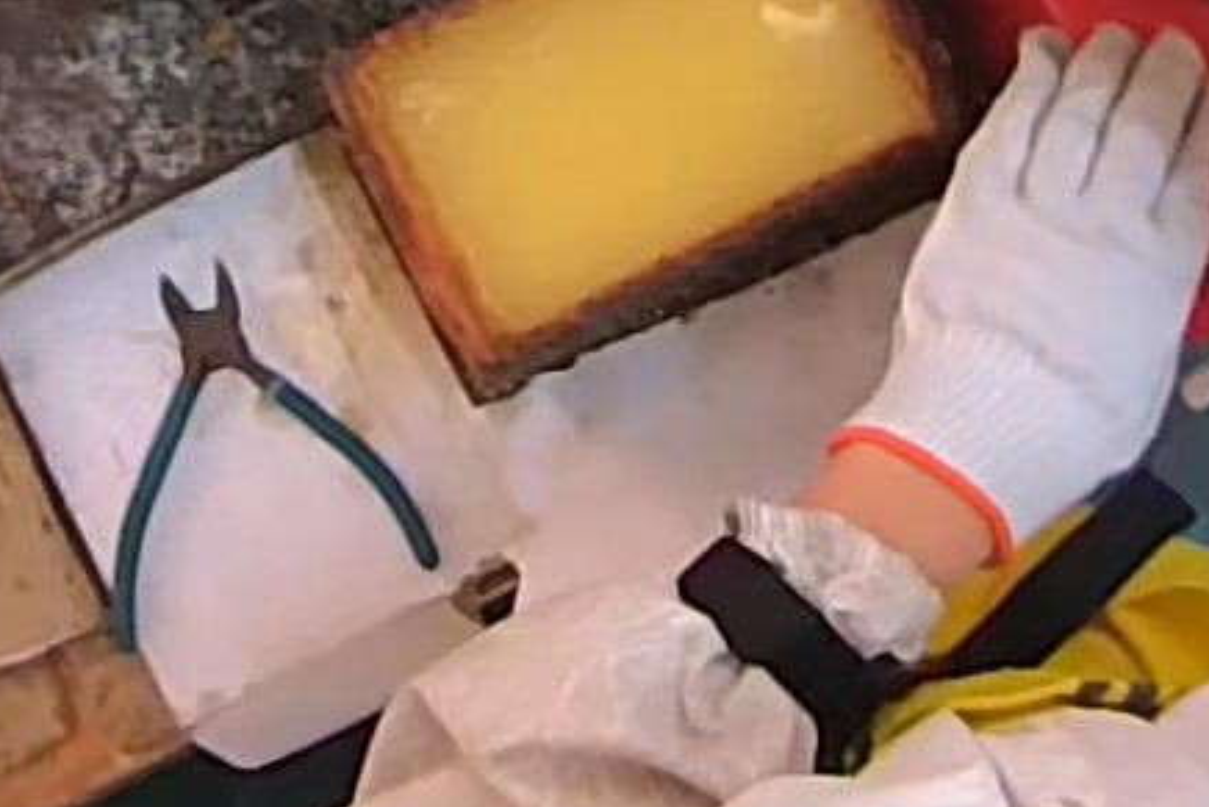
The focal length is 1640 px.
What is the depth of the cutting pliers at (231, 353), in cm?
64.2
